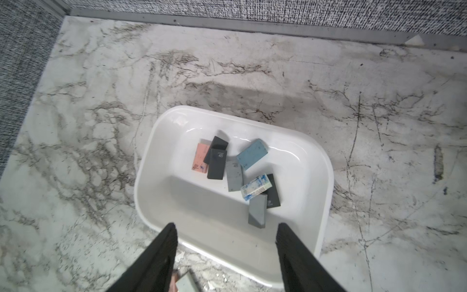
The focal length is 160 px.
Estimate the straight-line distance from the gripper tips to the blue eraser @ (x=253, y=153).
Estimated at 0.166 meters.

